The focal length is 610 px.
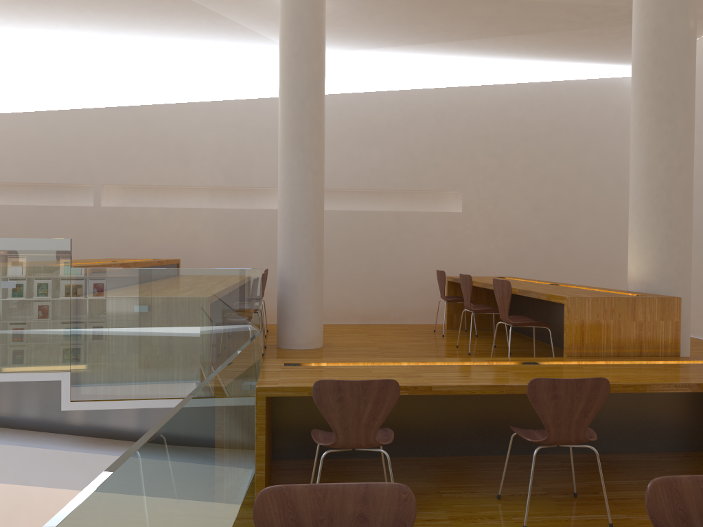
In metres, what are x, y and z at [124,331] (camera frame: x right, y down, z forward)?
(-1.32, 0.39, 3.55)

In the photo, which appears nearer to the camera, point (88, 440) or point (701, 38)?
point (88, 440)

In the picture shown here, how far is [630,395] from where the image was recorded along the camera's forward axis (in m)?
3.84

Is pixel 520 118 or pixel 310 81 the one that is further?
pixel 520 118

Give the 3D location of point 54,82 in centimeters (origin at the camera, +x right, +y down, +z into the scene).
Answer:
(-350, -214, 718)

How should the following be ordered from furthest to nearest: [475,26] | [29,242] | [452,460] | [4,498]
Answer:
1. [4,498]
2. [475,26]
3. [452,460]
4. [29,242]

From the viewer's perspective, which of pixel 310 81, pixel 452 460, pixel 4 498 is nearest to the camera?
pixel 452 460

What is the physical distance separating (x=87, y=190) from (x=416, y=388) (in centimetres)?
577

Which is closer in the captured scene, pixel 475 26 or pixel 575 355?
pixel 575 355

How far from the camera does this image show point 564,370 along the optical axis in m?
3.39

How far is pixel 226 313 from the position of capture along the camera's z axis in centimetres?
364

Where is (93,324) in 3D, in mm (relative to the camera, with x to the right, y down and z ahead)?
(-1491, 355, 3521)

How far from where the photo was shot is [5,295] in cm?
344

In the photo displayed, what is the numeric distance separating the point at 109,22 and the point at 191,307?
4317 mm

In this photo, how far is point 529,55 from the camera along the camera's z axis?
7218 millimetres

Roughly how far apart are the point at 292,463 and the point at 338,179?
4.36m

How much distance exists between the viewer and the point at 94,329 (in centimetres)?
352

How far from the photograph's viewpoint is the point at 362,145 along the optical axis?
290 inches

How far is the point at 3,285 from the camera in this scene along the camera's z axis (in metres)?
3.44

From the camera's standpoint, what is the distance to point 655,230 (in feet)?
14.4

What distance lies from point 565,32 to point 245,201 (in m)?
4.06

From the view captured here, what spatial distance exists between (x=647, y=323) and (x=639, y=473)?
0.94 m

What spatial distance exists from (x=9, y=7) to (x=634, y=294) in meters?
6.37
